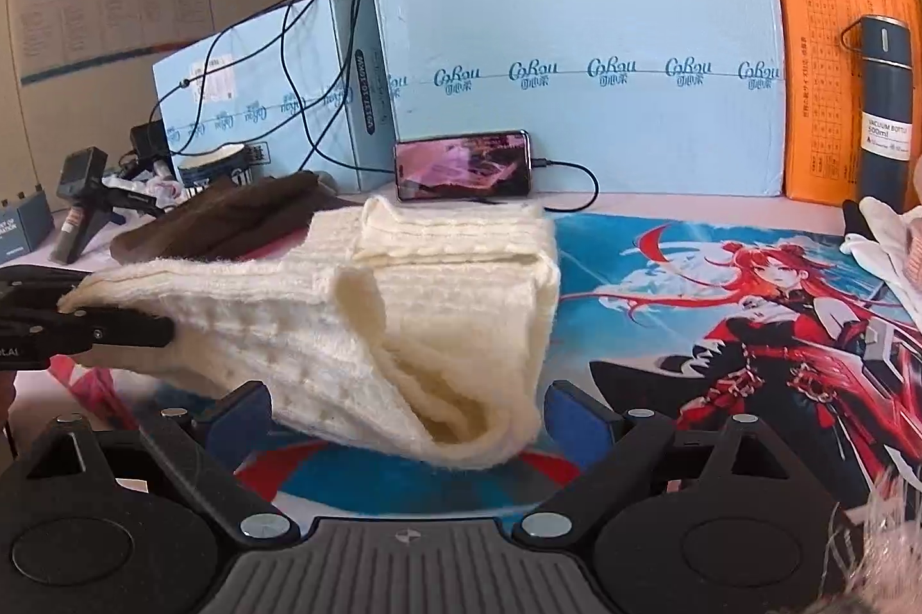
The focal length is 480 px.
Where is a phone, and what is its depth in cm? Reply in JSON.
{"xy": [463, 166], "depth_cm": 54.1}
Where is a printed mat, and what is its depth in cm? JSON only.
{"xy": [742, 307], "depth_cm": 25.4}
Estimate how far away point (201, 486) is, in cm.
6.4
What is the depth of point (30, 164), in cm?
158.4
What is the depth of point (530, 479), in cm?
17.5
